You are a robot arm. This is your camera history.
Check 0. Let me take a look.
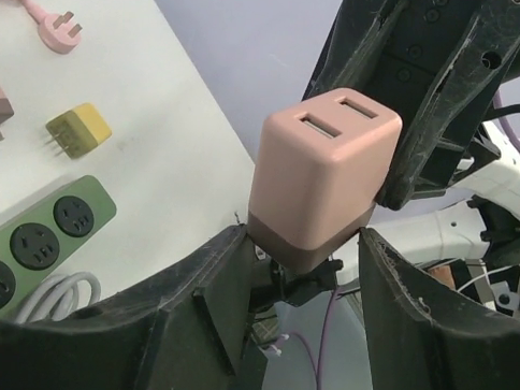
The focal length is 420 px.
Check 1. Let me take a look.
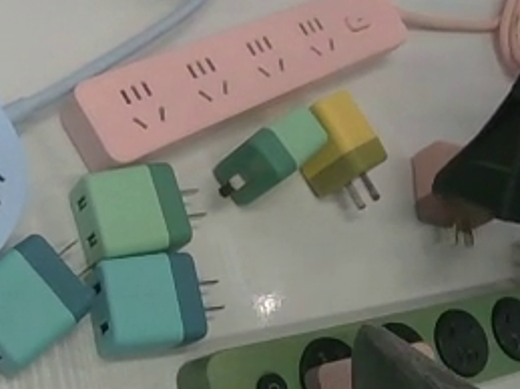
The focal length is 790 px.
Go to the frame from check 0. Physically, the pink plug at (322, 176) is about 2 inches in length.
